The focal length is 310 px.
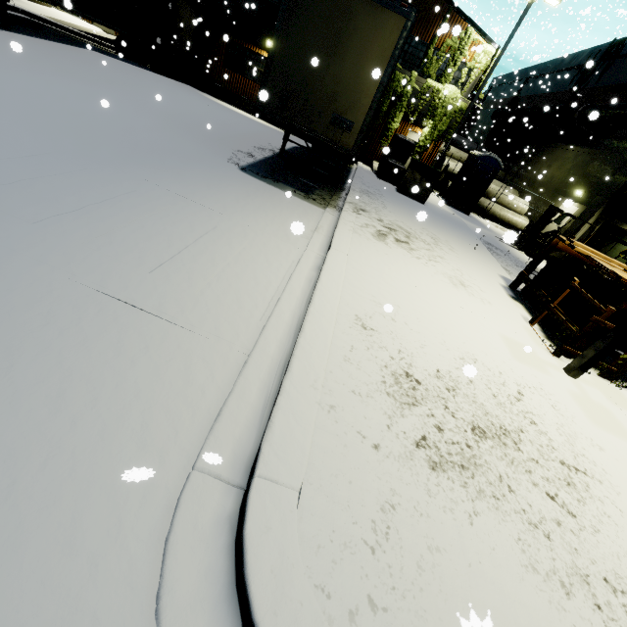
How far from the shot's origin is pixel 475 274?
7984 millimetres

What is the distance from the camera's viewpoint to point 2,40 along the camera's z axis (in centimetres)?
909

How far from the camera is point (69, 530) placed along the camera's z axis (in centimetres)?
176

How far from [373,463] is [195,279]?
2899mm

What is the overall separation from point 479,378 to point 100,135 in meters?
8.20

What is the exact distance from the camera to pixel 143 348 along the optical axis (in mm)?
2857

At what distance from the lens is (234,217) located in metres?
5.75

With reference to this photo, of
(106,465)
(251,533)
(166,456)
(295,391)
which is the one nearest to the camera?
(251,533)

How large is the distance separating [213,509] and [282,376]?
1.31m

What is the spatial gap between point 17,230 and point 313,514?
4111mm

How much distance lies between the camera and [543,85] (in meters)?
26.0

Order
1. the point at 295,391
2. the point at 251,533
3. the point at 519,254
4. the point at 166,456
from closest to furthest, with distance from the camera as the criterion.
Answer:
the point at 251,533 → the point at 166,456 → the point at 295,391 → the point at 519,254

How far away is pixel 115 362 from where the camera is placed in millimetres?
2635

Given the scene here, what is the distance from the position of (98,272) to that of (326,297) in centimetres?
263

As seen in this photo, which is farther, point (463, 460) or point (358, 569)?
point (463, 460)

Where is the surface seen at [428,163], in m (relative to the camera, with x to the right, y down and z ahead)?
(7.64, -9.98, 20.81)

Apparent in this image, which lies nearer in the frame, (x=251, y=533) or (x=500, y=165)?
(x=251, y=533)

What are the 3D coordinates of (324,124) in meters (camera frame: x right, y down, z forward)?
(0.26, -4.40, 7.32)

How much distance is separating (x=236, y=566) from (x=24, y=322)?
99.2 inches

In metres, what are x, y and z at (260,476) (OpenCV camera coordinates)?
(-0.36, 1.09, 2.10)

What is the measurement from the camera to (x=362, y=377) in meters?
3.28

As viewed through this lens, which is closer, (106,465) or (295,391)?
(106,465)

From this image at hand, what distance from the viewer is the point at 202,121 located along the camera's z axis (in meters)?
10.8
